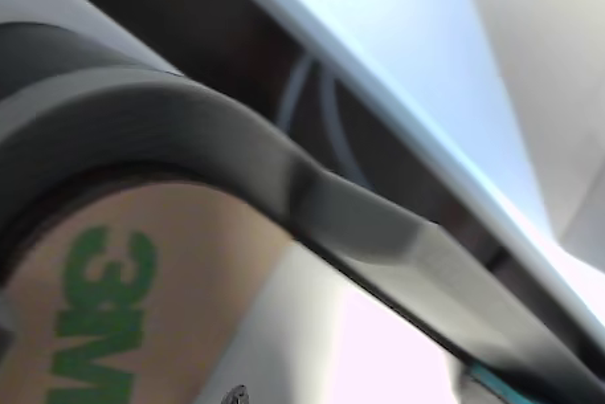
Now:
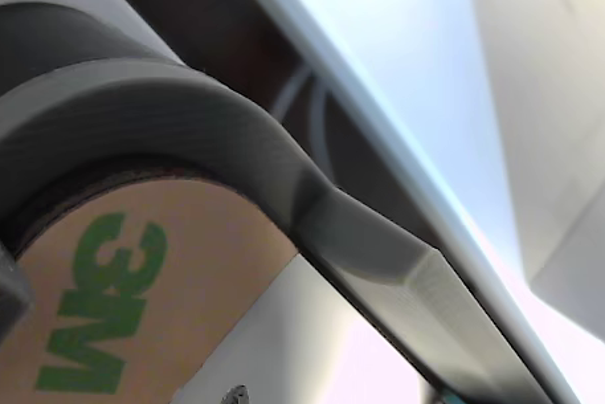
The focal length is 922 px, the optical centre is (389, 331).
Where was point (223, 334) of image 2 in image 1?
[231, 334]
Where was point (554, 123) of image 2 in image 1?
[563, 79]
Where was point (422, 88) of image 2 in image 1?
[425, 58]
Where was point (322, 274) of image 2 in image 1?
[327, 261]
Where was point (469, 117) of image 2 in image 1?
[476, 82]
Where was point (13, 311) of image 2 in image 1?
[1, 342]
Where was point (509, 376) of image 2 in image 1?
[532, 344]
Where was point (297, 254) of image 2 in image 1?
[296, 244]
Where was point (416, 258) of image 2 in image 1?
[415, 235]
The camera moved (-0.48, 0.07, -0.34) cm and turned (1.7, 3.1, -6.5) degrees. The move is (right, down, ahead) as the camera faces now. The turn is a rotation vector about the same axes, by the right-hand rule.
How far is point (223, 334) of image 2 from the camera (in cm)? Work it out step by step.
In image 1: (231, 334)
Lens distortion: small
With the camera's turn undone = (231, 334) rotated by (-1.7, -3.1, 6.5) degrees = (178, 341)
Parallax in x = 178 - 223 = -45 px
Pixels from centre = 178 - 389 = -211 px
Depth = (focal length * move right - pixels from centre * move ahead) / parallax = (922 * (-0.48) - (-211) * (-0.34)) / (-45) = (-442.56 - 71.74) / (-45) = -514.3 / (-45) = 11.4 cm
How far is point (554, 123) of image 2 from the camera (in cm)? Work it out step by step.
In image 1: (563, 79)
Lens distortion: too large to triangulate
Depth by eye ~ 29.6 cm
